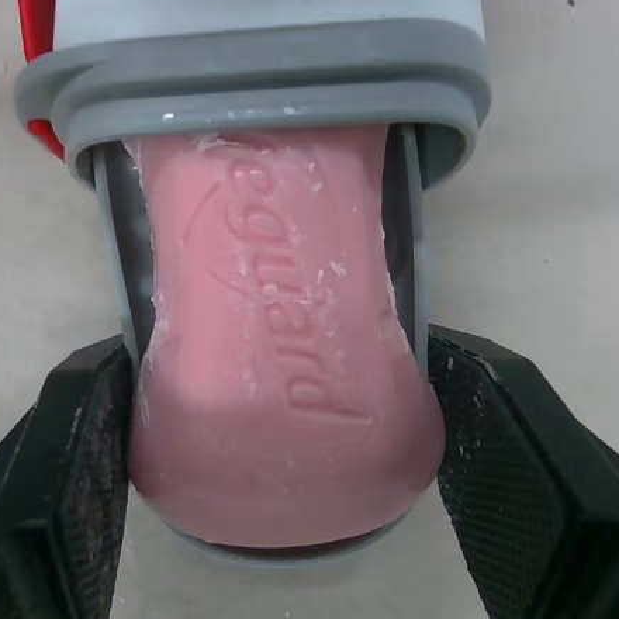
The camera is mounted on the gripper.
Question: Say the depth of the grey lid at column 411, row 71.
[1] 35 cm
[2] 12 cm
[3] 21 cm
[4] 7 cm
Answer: 4

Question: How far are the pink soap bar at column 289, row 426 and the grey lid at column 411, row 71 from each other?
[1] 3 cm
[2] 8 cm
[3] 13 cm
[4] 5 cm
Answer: 4

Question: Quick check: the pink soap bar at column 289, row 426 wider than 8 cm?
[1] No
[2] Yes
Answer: 1

